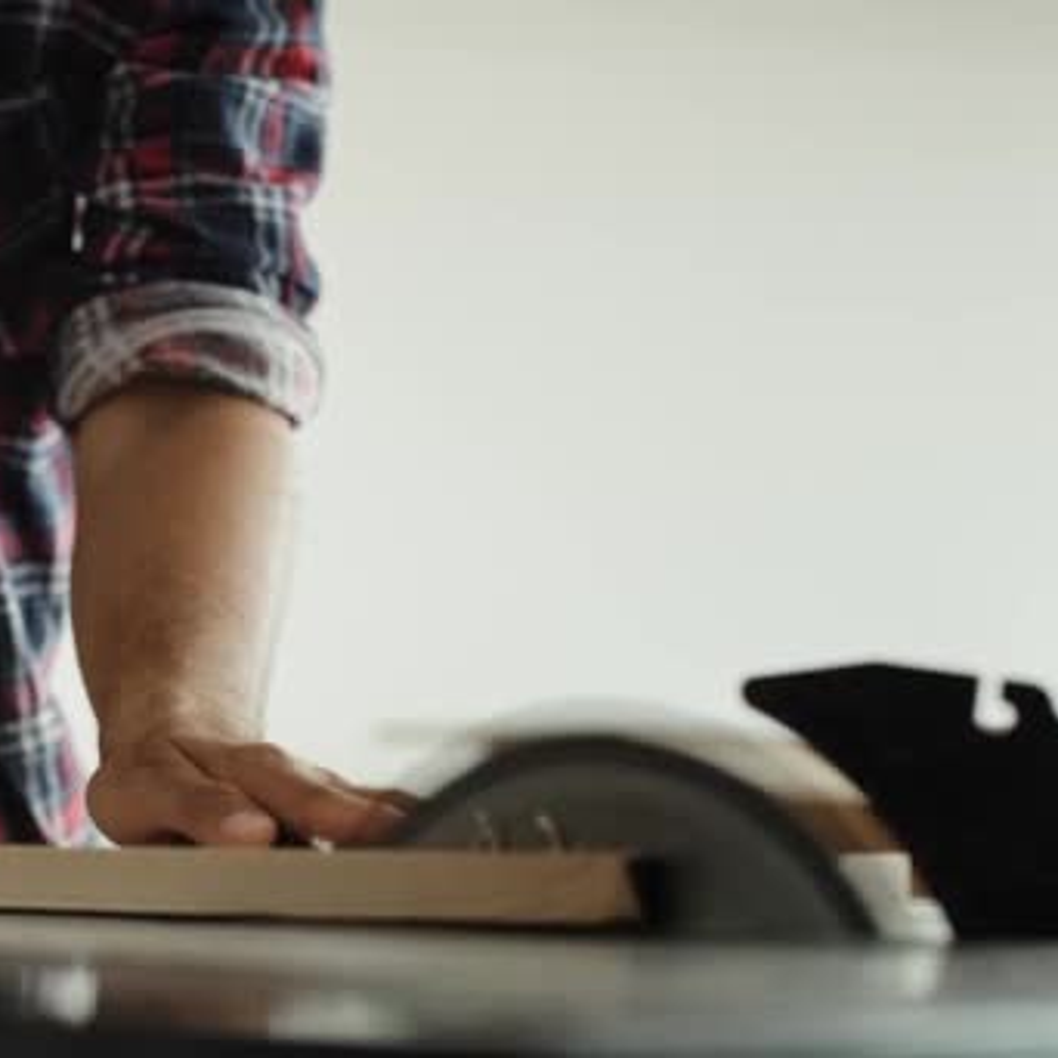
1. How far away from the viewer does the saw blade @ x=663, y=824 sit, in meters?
1.458
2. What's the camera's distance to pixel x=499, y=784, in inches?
60.8
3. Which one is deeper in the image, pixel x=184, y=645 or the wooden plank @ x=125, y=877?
pixel x=184, y=645
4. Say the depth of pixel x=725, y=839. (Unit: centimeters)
143.6
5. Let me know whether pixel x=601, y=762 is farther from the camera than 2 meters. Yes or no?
No.
